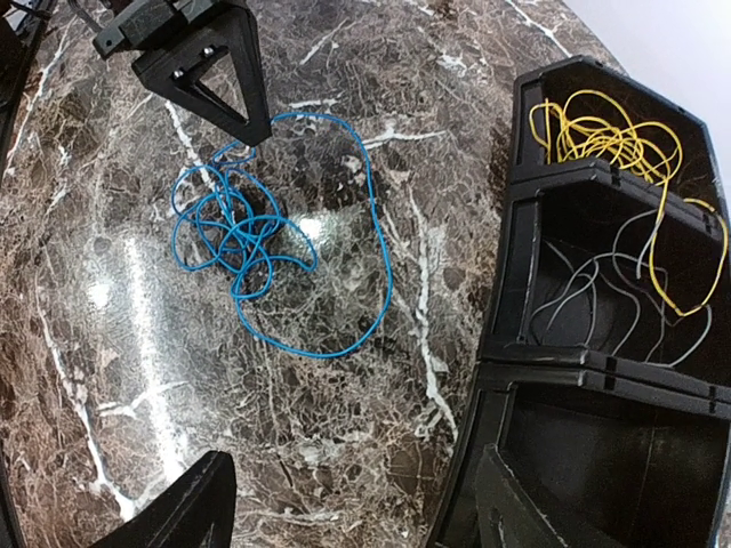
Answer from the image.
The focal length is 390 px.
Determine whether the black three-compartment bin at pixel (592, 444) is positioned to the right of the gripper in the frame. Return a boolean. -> True
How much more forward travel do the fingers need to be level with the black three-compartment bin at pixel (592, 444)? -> Approx. 85 mm
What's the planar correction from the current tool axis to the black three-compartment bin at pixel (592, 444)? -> 163 mm right, then 112 mm down
